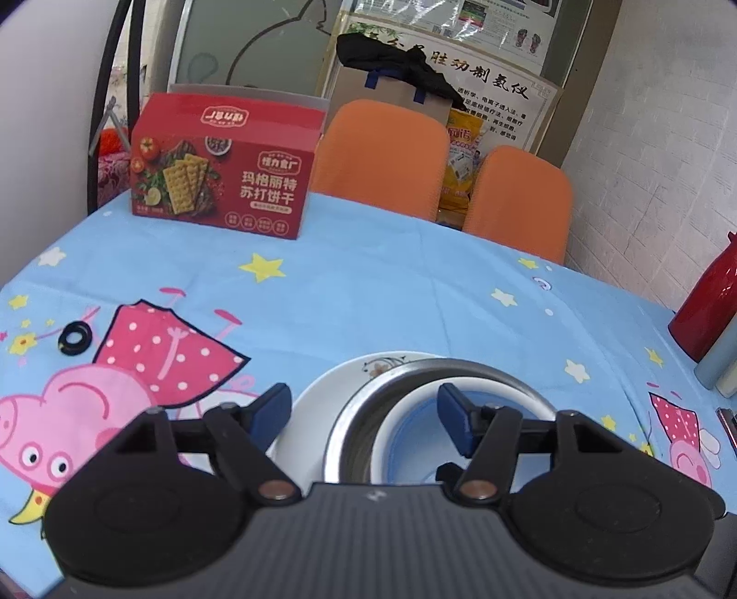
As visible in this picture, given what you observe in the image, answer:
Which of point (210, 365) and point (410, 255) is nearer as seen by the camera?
point (210, 365)

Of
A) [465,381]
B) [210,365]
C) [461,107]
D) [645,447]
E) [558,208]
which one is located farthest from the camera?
[461,107]

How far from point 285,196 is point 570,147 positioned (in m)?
1.416

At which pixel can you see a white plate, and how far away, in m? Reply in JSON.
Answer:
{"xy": [313, 406], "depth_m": 0.162}

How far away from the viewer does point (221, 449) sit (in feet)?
0.235

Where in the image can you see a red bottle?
(710, 303)

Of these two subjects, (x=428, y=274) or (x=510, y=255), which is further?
(x=510, y=255)

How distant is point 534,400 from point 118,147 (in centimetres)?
175.6

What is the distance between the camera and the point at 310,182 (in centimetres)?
36.0

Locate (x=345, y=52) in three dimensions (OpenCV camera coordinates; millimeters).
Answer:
(-123, -878, 947)

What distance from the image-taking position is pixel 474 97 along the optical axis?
116.9 centimetres

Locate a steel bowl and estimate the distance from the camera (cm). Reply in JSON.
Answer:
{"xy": [350, 429], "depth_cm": 13.9}

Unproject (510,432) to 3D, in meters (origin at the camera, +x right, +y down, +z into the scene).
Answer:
(0.035, 0.034, 0.084)

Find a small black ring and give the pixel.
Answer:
(75, 339)

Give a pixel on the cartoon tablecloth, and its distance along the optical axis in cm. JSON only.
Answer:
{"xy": [369, 276], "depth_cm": 37.4}

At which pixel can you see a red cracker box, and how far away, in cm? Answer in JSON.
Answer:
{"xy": [221, 179], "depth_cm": 33.4}

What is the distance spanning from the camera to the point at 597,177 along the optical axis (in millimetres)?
1048

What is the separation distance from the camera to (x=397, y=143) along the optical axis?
86.5 centimetres

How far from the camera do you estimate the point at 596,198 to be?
1044 millimetres

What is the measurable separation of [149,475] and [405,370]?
13.6cm

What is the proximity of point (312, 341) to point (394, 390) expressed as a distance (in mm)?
126

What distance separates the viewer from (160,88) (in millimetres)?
1113

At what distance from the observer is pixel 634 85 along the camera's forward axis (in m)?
0.794
